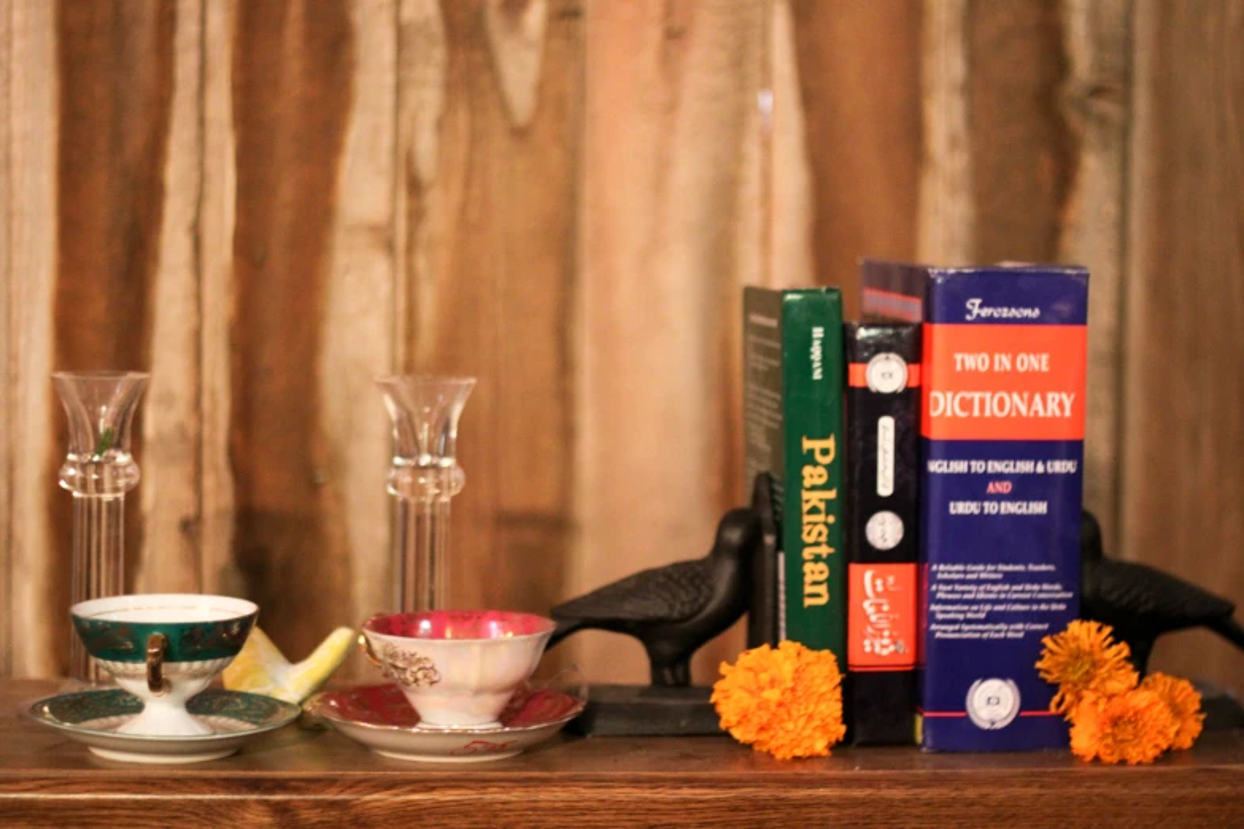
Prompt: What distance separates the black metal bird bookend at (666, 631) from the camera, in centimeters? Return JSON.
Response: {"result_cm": 126.0}

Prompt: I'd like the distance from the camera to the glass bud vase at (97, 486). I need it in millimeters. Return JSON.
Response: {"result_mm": 1269}

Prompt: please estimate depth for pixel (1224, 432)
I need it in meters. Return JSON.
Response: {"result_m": 1.448}

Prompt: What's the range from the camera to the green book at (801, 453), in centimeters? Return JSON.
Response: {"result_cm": 122.3}

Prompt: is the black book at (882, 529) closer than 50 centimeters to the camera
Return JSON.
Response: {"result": false}

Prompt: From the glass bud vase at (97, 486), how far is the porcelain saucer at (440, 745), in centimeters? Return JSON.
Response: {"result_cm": 25.6}

